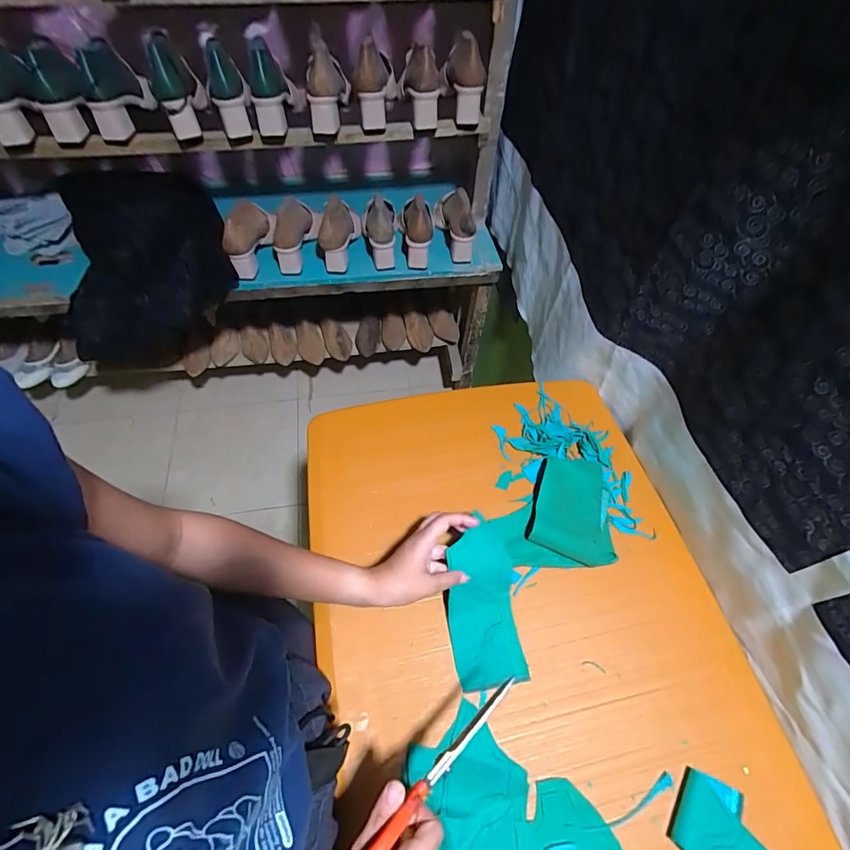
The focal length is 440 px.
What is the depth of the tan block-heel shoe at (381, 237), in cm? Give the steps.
Opposite edges: (379, 195), (379, 271)
Physical size across the line of sight ~ 17.2 cm
Apparent size = 271 - 195 = 76 px
Distance from the camera = focal length * physical size / apparent size = 440 * 17.2 / 76 = 99.6 cm
